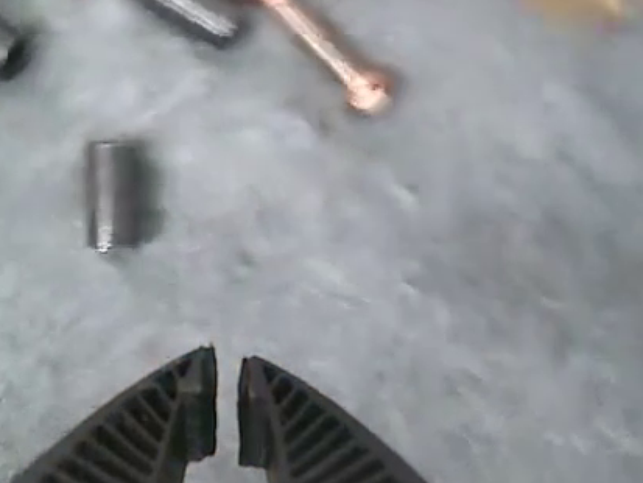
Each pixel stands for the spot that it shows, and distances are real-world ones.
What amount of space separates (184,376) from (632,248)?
0.613 feet

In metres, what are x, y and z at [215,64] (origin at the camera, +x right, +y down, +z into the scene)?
(-0.035, -0.059, 0.235)

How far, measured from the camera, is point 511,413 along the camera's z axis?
0.843ft

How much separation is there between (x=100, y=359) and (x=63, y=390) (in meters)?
0.018

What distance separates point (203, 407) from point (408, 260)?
5.55 inches

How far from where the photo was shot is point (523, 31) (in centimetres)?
24.1

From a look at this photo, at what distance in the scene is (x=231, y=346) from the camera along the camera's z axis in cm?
24.7

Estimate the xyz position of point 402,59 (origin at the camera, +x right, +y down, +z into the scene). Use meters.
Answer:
(0.027, -0.060, 0.239)

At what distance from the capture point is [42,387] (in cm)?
24.5

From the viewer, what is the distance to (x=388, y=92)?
24.0cm

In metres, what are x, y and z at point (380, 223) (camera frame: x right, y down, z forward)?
(0.020, -0.006, 0.245)

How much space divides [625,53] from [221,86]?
13.4 cm

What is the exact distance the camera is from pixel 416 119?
0.242 meters

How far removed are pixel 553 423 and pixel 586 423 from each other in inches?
0.45

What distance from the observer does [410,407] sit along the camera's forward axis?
254 millimetres

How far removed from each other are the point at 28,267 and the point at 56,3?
0.090 meters

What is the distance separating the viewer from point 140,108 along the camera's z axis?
23.6cm

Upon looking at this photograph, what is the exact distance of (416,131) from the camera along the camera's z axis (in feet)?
0.795
